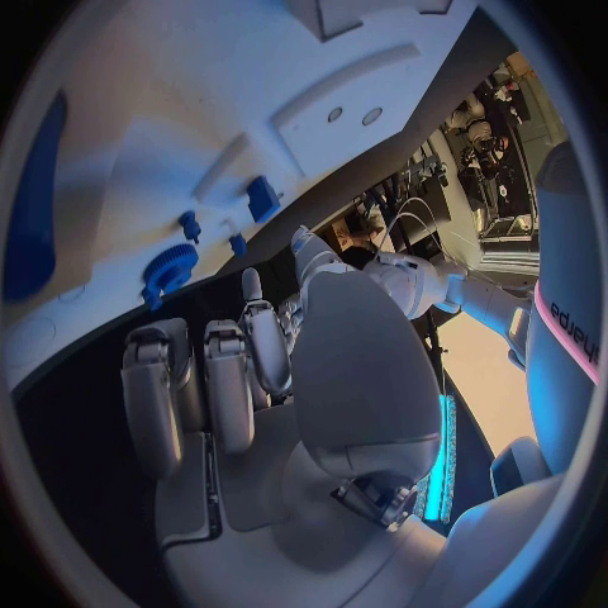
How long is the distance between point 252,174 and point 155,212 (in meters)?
0.072

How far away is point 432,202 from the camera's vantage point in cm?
102.1

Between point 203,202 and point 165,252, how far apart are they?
0.207ft

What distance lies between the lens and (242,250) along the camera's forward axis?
0.721 ft

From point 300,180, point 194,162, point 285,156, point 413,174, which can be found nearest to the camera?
point 194,162

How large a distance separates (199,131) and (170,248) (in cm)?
10.2

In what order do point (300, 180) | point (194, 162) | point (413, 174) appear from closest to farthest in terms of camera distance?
point (194, 162) → point (300, 180) → point (413, 174)

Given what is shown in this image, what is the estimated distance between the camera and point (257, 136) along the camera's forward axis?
0.087 meters

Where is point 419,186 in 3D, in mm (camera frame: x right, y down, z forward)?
(960, -746, 1040)

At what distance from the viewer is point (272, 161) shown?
0.376ft

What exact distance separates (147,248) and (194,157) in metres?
0.077

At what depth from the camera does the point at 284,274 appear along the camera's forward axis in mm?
1791

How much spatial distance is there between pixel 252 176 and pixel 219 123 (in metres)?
0.052

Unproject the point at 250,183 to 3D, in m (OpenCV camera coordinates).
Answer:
(-0.039, -0.077, 0.120)

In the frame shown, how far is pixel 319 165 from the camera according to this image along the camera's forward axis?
161 mm

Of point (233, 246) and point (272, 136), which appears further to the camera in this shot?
point (233, 246)

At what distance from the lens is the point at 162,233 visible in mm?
105

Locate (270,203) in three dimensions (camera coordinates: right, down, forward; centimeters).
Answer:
(-2.1, -6.0, 11.8)

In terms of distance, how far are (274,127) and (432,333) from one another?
2.446 ft

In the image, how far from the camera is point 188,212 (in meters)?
0.108

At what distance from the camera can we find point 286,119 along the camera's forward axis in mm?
80

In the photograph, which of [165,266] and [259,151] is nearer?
[259,151]

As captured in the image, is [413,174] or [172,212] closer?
[172,212]
